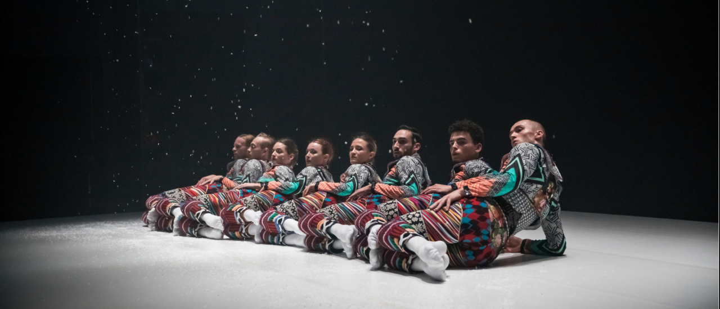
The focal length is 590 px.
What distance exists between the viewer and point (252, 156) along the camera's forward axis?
6.45 metres

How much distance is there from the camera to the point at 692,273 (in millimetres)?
3631

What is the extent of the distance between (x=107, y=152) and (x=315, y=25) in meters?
3.59

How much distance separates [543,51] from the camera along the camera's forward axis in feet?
25.1

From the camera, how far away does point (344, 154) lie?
8.93 metres

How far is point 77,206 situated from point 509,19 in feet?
21.4

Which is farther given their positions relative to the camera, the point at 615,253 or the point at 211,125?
the point at 211,125

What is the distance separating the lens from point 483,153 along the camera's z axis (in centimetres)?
829

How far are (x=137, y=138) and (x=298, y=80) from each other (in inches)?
101

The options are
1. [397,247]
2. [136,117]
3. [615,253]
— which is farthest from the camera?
[136,117]

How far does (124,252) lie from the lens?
477cm

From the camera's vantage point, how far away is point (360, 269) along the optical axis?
3809 mm

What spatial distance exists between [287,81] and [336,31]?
1067 millimetres

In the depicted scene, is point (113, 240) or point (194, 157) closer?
point (113, 240)

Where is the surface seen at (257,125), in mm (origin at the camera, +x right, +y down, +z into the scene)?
(-1602, -448, 9172)

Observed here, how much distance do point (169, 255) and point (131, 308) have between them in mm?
1687

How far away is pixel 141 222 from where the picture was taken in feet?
24.1

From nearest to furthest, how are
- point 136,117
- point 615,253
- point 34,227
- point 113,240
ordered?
point 615,253
point 113,240
point 34,227
point 136,117

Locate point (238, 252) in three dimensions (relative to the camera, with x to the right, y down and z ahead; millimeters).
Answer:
(-964, 783, 4676)

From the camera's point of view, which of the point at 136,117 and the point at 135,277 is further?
the point at 136,117

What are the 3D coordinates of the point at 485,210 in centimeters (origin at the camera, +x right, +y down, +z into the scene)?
(76, 34, 355)

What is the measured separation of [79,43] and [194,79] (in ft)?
5.42

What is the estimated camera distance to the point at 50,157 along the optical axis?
8078 mm
